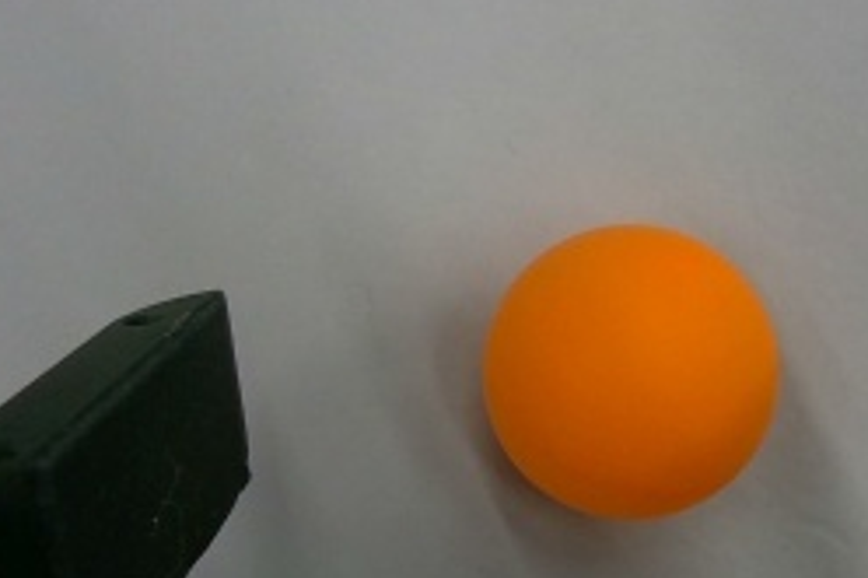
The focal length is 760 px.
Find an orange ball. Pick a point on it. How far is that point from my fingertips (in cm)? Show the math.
Where the fingertips would meet: at (583, 383), depth ≈ 11.2 cm
Orange ball: at (631, 373), depth ≈ 9.5 cm
Ahead = object depth - fingertip depth = 9.5 - 11.2 = -1.7 cm
Right of the fingertips ≈ 0.5 cm
Down from the fingertips ≈ -0.2 cm
Distance = √(ahead² + right² + down²) = √((-1.7)² + 0.5² + (-0.2)²) = 1.8 cm
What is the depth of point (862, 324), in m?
0.126
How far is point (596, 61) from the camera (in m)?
0.127
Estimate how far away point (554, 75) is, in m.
0.127
